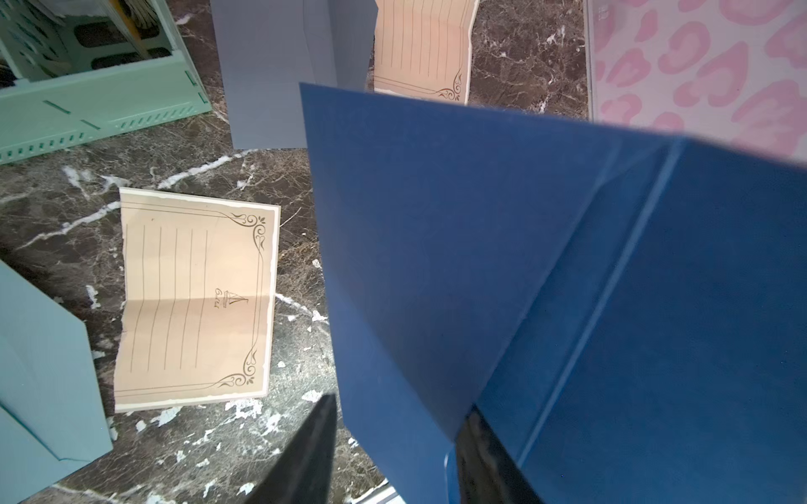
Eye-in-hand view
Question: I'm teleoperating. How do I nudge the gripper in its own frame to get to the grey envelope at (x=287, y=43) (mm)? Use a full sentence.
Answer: Using the gripper's own axes, the move from the fingertips to the grey envelope at (x=287, y=43) is 107 mm to the left, 135 mm up and 279 mm forward.

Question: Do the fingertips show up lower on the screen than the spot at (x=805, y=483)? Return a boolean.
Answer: False.

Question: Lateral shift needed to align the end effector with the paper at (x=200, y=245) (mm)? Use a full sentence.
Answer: The sideways correction needed to align the end effector with the paper at (x=200, y=245) is 187 mm to the left.

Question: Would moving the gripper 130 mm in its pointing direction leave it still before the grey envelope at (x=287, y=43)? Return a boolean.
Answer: true

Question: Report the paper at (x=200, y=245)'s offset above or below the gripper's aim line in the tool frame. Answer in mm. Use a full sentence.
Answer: The up/down move of the end effector in its own frame that lines it up with the paper at (x=200, y=245) is 30 mm down.

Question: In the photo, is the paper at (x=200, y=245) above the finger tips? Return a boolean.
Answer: True.

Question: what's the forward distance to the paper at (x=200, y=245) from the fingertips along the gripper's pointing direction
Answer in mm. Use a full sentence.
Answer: The gripper's remaining advance to be level with the paper at (x=200, y=245) is 183 mm.

